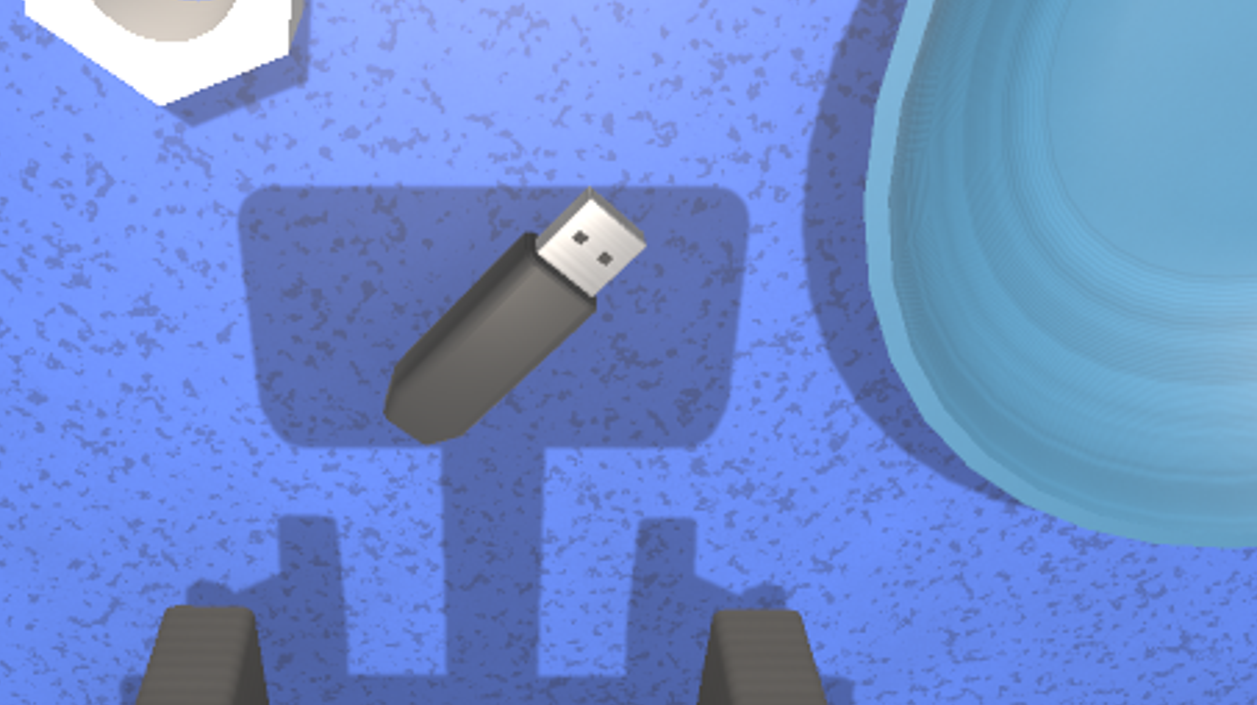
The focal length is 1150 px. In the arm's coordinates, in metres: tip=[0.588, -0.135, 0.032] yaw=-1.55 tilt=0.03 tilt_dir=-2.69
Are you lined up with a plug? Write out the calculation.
Plug: pixel (509, 320)
Spot straight below the gripper: (481, 386)
Gap right in the image ≈ 0.004 m
Gap up in the image ≈ 0.013 m
Image right, in the arm's axes = (cos(yaw), sin(yaw)) = (cos(-1.55), sin(-1.55)) = (0.021, -1.000)
Image up, in the arm's axes = (-sin(yaw), cos(yaw)) = (1.000, 0.021)
Move = gap right × image right + gap up × image up = 0.004 × (0.021, -1.000) + 0.013 × (1.000, 0.021) = (0.013, -0.004) m
Goal = tip + move = (0.588, -0.135) + (0.013, -0.004) = (0.601, -0.139) m
Length of the move = √(0.013² + (-0.004)²) = 0.014 m
Lined up (within 0.02 m)? 0.014 < 0.02, so yes
